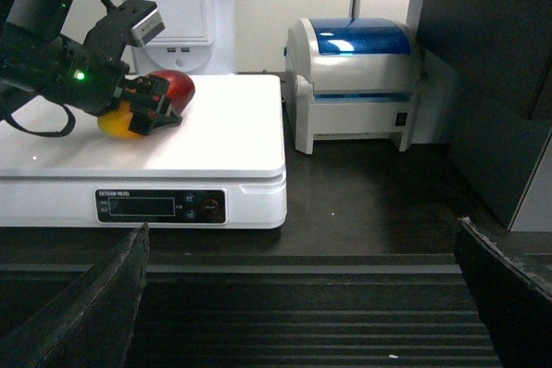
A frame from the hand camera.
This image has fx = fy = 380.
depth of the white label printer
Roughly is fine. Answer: 50 centimetres
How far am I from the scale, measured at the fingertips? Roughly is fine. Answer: 32 centimetres
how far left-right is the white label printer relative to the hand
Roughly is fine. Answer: Right 10 centimetres
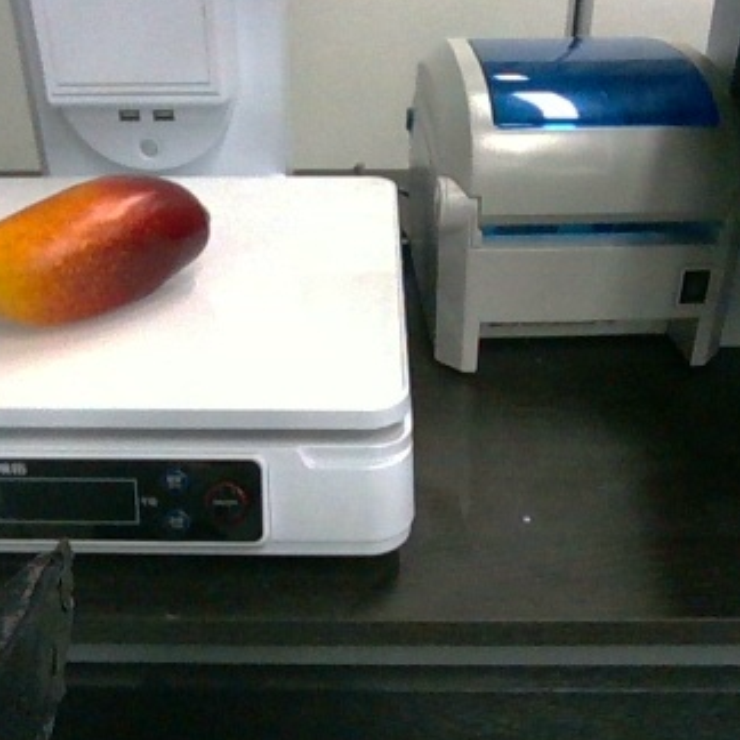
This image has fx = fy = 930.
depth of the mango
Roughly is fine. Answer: 40 centimetres
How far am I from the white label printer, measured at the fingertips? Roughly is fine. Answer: 43 centimetres
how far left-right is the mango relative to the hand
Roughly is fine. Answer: Left 13 centimetres
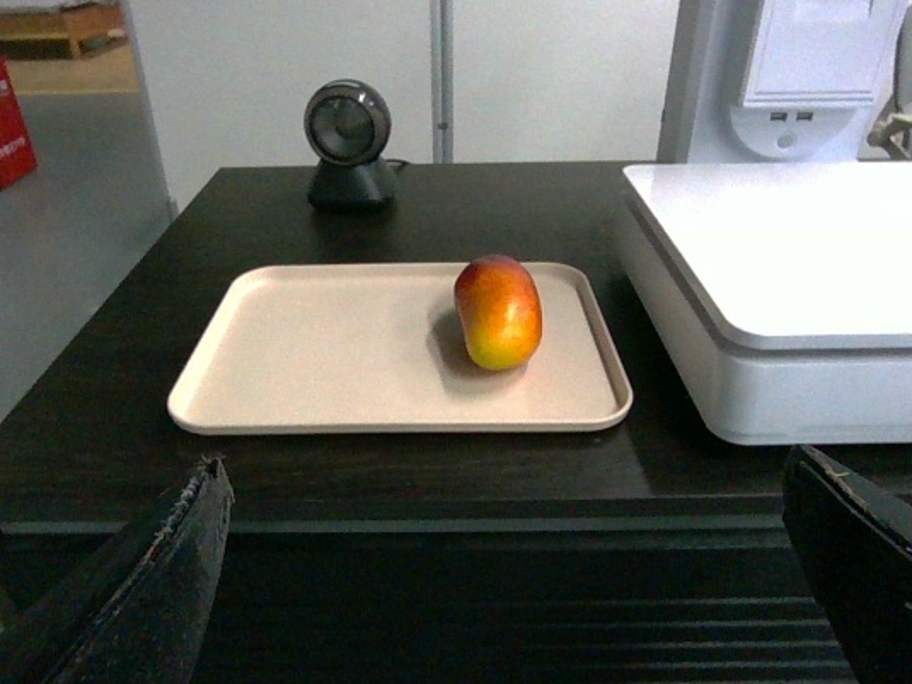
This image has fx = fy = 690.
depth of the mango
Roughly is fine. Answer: 47 centimetres
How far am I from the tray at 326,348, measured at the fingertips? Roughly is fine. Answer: 42 centimetres
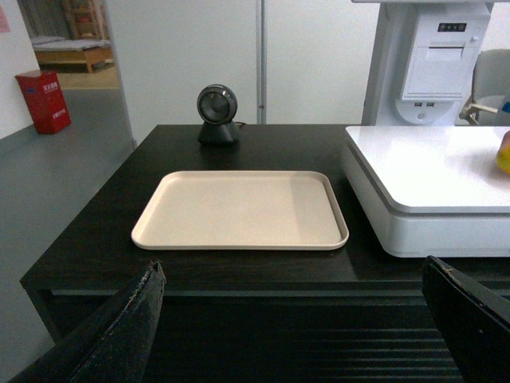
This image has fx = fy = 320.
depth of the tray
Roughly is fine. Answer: 51 centimetres
